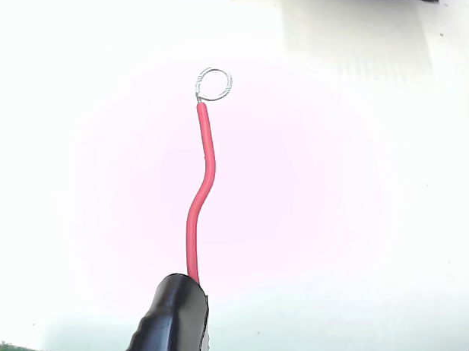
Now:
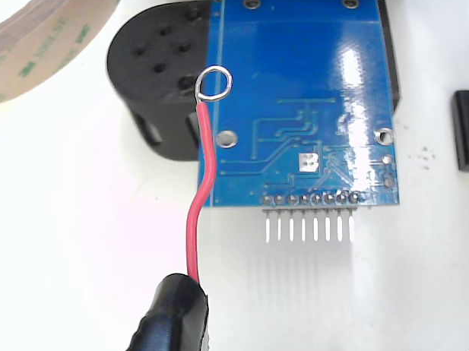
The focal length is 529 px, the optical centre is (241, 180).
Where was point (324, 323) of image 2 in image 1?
[416, 118]
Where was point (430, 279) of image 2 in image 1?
out of view
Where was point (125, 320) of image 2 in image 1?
[211, 106]
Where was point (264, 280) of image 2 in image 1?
[356, 77]
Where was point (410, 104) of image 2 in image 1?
out of view
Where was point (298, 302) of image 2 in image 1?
[389, 98]
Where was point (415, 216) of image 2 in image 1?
out of view
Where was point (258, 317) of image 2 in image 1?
[352, 107]
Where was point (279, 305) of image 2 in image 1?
[372, 98]
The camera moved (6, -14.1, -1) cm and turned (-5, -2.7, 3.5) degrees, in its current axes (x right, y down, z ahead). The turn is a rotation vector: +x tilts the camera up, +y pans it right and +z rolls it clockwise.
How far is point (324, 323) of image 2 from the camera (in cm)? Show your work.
Same point in image 1: (416, 118)
Lens distortion: too large to triangulate
Depth by eye ~ 27.3 cm
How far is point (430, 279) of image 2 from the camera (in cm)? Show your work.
Same point in image 1: out of view, so can't triangulate
Depth by eye ~ 27.4 cm
